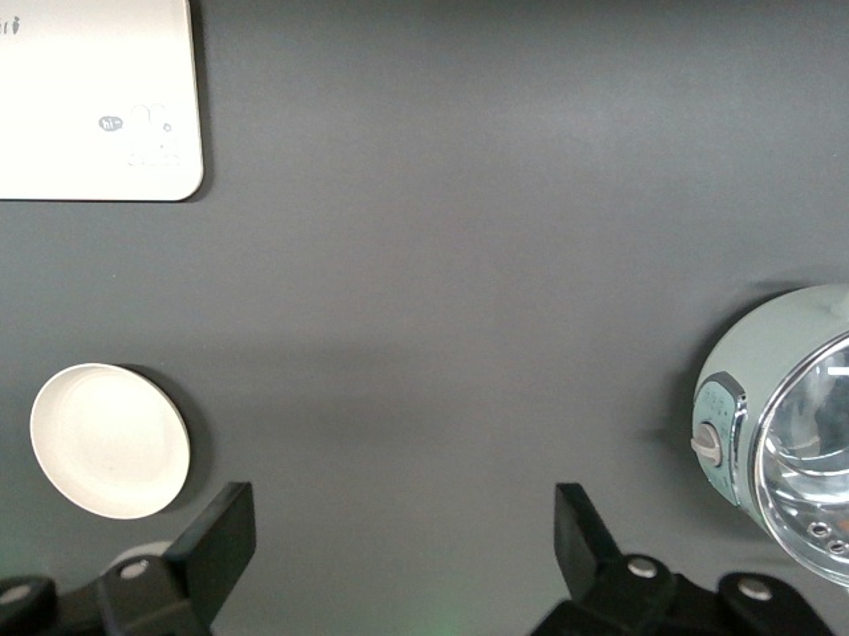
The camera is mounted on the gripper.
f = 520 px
Does the plate at (110, 437) have a width larger than 0.25 meters?
Nope.
What's the distance to the plate at (110, 437) from the camera position in metres? Reply in plain English.
The plate at (110, 437) has a depth from the camera of 0.623 meters.
